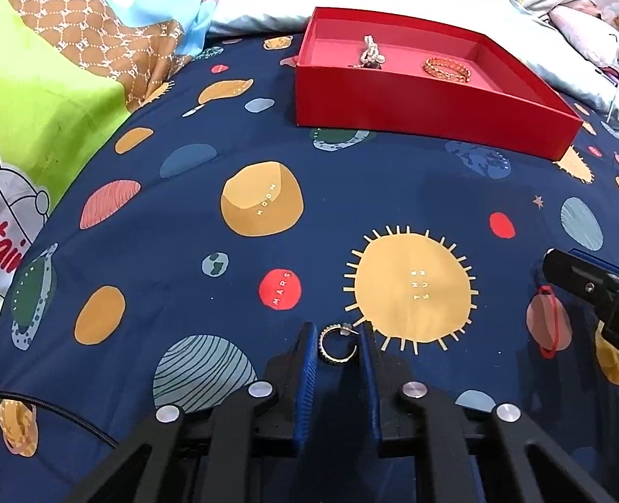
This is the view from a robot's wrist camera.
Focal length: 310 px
farther from lens, the spot at pixel (467, 198) or the spot at pixel (276, 491): the spot at pixel (467, 198)
farther from lens, the spot at pixel (530, 178) or the spot at pixel (530, 25): the spot at pixel (530, 25)
farther from lens, the spot at pixel (377, 392) or the spot at pixel (462, 344): the spot at pixel (462, 344)
point-to-point distance the spot at pixel (530, 178)–the spot at pixel (554, 236): 53mm
depth reading for the spot at pixel (554, 236): 160mm
3D dist the spot at pixel (530, 25) to the spot at pixel (462, 344): 1150mm
